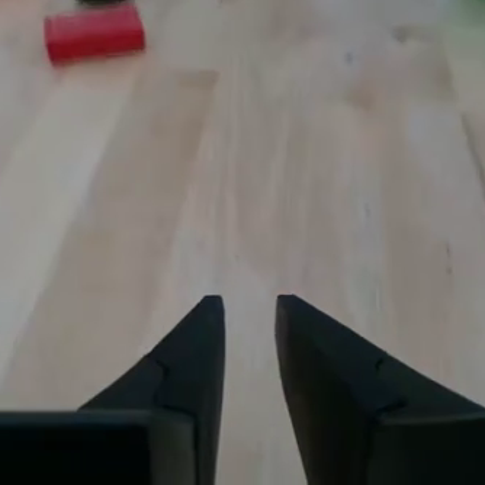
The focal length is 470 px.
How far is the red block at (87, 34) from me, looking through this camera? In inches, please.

Somewhere near 11.4 inches.

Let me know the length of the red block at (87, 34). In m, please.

Somewhere around 0.060 metres.

